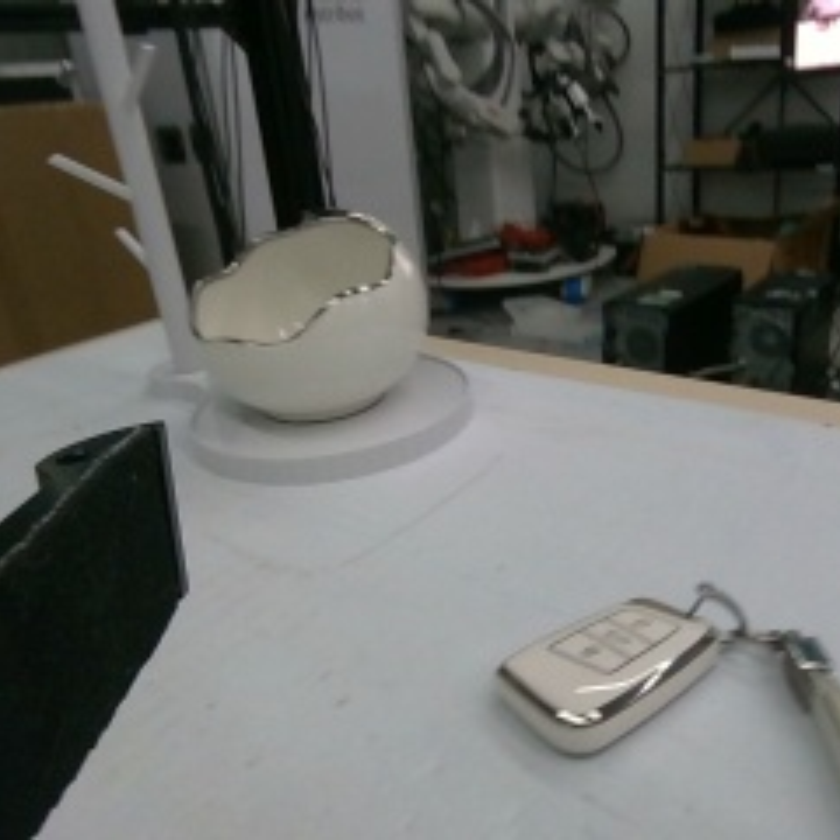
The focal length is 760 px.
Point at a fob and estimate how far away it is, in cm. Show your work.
Location: (600, 673)
Endpoints: (583, 621), (647, 718)
Size in the image = √((647 − 583)² + (718 − 621)²) = 116 px
Actual size ≈ 3.5 cm
Distance = focal length × actual size ÷ size in the image = 760 × 3.5 ÷ 116 = 22.9 cm
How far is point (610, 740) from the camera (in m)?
0.217
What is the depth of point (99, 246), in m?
1.946
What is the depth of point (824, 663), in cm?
22.9
